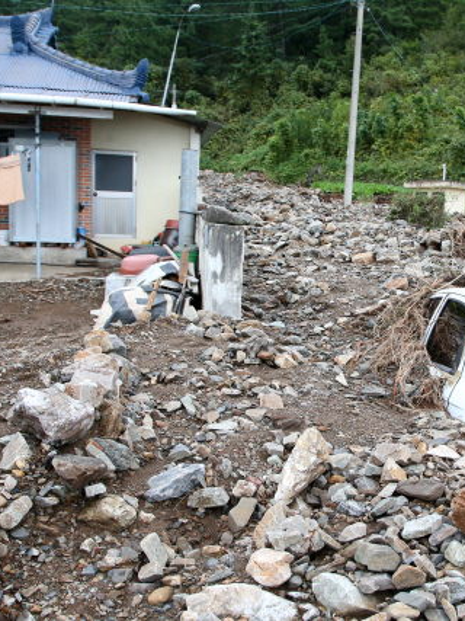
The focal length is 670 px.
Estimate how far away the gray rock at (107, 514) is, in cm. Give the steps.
Opposite edges: (86, 507), (134, 522)
Actual span ≈ 23.6 cm
Apparent span = √((134 − 86)² + (522 − 507)²) = 50 px
Depth = focal length × actual span / apparent span = 670 × 23.6 / 50 = 316.2 cm
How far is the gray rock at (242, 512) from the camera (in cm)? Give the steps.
Opposite edges: (249, 497), (232, 531)
Actual span ≈ 18.7 cm
Apparent span = √((249 − 232)² + (531 − 497)²) = 38 px
Depth = focal length × actual span / apparent span = 670 × 18.7 / 38 = 329.7 cm
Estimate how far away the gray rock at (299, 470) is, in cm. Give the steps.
Opposite edges: (315, 428), (275, 503)
Actual span ≈ 42.5 cm
Apparent span = √((315 − 275)² + (503 − 428)²) = 85 px
Depth = focal length × actual span / apparent span = 670 × 42.5 / 85 = 335.0 cm
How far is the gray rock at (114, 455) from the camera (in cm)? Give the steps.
Opposite edges: (90, 440), (138, 467)
Actual span ≈ 29.2 cm
Apparent span = √((138 − 90)² + (467 − 440)²) = 55 px
Depth = focal length × actual span / apparent span = 670 × 29.2 / 55 = 355.7 cm
